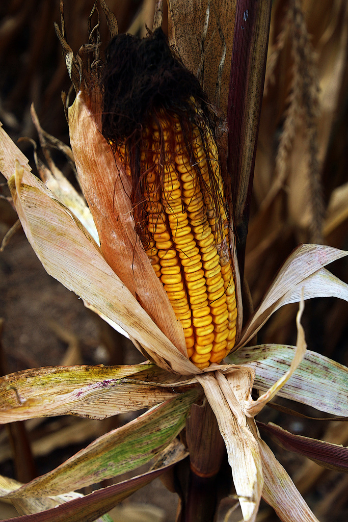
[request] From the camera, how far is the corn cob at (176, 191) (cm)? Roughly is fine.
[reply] 28 centimeters
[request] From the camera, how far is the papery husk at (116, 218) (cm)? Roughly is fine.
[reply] 30 centimeters
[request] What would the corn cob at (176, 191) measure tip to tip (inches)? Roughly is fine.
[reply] 7 inches
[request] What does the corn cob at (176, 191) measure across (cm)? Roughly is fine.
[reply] 5 centimeters
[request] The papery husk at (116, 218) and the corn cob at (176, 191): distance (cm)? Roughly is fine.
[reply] 4 centimeters
